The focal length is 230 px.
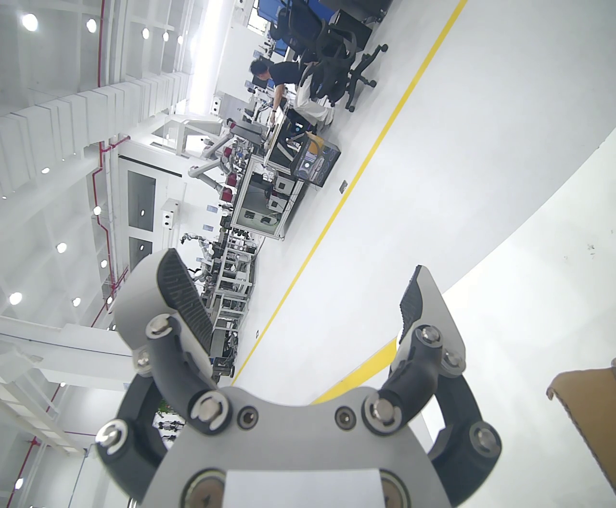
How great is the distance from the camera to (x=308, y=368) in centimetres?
209.0

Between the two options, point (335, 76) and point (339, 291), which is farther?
point (335, 76)

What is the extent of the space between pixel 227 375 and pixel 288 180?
4.069m

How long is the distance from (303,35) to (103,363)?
25.962ft

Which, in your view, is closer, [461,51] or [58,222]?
[461,51]

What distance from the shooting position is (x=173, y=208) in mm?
8207

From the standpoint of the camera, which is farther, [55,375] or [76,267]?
[76,267]

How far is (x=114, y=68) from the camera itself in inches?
196.31

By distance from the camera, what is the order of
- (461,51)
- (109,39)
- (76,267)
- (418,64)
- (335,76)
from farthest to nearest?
(76,267), (109,39), (335,76), (418,64), (461,51)

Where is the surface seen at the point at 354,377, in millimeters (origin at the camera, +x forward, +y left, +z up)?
(1517, -361, -803)

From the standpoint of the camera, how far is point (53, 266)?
558.4 centimetres

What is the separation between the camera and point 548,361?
0.277 metres

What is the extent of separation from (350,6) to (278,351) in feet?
13.340

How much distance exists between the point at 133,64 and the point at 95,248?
5.444 m

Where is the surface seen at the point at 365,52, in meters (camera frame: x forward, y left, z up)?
(2.648, -0.773, 2.470)

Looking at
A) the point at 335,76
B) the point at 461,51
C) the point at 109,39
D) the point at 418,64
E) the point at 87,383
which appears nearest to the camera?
the point at 461,51

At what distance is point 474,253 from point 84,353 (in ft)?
27.303

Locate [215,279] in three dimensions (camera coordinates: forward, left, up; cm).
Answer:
(538.0, 200.2, -53.5)

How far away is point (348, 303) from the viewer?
178.0cm

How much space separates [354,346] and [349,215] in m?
1.111

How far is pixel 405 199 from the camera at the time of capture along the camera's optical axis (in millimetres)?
1485

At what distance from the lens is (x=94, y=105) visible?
14.250ft

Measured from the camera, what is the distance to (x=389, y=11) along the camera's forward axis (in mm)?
2297
